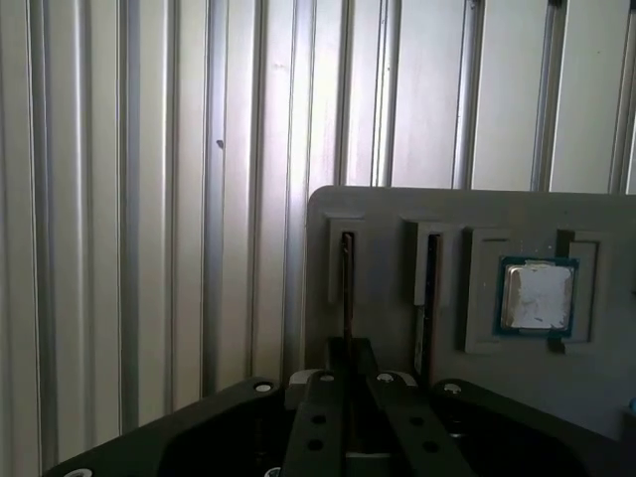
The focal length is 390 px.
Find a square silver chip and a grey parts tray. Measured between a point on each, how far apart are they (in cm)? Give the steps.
Square silver chip: pixel (538, 287), depth ≈ 17.3 cm
Grey parts tray: pixel (581, 380), depth ≈ 19.1 cm
Gap across the image ≈ 5.7 cm
Depth gap = 19.1 − 17.3 = 1.8 cm
Distance = √(gap across the image² + depth gap²) = √(5.7² + 1.8²) = 6.0 cm
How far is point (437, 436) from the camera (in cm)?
8.0
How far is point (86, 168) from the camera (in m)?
0.182
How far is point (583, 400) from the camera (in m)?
0.192
